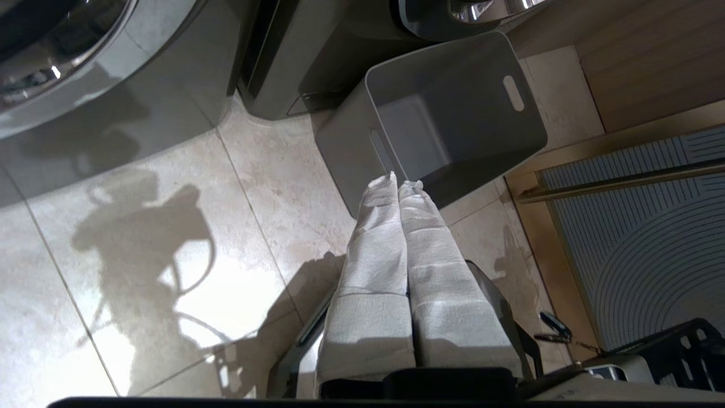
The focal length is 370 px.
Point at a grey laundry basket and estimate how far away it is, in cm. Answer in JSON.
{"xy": [436, 120], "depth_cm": 95.6}
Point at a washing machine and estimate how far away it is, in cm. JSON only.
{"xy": [119, 67], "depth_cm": 36.8}
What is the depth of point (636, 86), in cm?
117.4
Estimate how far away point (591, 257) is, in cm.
94.5
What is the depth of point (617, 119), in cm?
125.1
